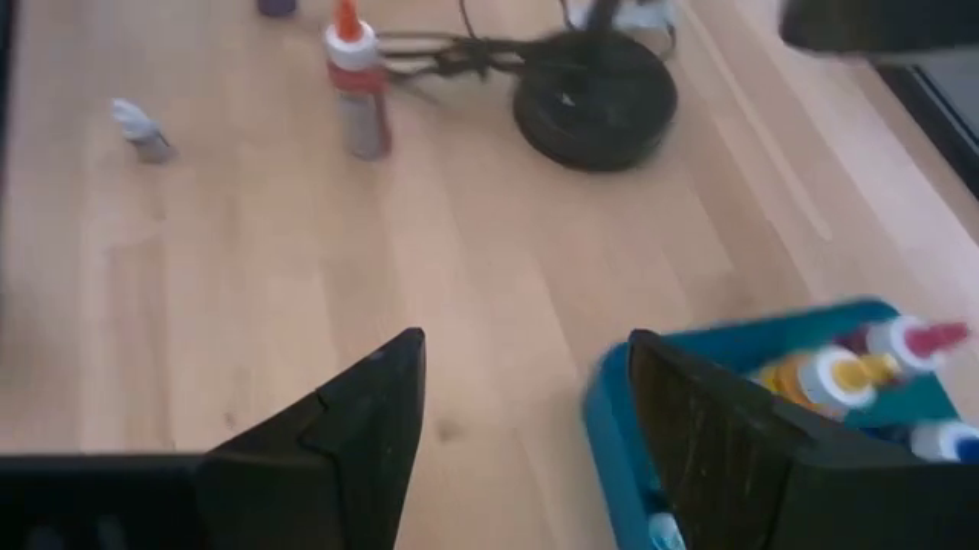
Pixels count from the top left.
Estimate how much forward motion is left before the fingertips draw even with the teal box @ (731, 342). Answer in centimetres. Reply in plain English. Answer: 15.6 centimetres in the pointing direction.
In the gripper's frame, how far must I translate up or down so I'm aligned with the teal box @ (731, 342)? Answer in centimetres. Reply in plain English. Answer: You'd move 8.1 centimetres down.
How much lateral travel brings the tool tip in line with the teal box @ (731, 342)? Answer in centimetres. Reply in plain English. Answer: Looks like 12.9 centimetres to the right.
